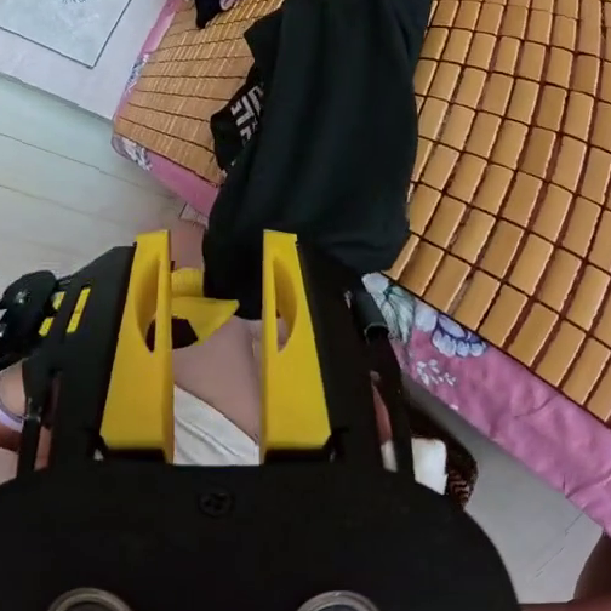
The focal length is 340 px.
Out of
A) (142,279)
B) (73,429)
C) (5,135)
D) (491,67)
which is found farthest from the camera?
(5,135)

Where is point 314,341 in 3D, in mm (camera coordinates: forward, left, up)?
(84, -2, -9)

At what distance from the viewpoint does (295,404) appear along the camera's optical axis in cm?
7.2

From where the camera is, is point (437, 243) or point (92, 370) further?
point (437, 243)

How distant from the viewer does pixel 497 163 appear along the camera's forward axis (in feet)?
0.69

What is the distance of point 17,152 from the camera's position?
636 millimetres

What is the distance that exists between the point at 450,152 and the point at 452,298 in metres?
0.10

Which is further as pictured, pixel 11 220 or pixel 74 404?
pixel 11 220

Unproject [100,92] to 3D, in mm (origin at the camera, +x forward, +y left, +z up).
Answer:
(611, 485, 513)

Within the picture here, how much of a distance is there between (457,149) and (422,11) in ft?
0.42

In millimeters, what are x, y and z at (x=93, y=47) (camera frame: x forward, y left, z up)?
(534, 472, 600)

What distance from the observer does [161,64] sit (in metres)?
0.54

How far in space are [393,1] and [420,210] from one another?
0.17 meters

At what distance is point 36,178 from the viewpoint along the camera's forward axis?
71.7 cm

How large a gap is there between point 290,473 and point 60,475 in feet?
0.13

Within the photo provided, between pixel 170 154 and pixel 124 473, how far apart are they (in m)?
0.51

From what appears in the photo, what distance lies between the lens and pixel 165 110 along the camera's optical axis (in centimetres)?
48.9

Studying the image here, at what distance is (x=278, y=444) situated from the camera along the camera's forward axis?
66mm

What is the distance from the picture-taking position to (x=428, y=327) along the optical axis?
0.25m

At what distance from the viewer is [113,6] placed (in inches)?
19.67

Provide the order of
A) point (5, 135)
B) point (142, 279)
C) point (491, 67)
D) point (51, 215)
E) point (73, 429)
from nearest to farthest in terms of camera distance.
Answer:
point (73, 429)
point (142, 279)
point (491, 67)
point (5, 135)
point (51, 215)

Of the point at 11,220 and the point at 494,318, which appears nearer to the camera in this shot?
the point at 494,318

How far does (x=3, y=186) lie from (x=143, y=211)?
0.46m
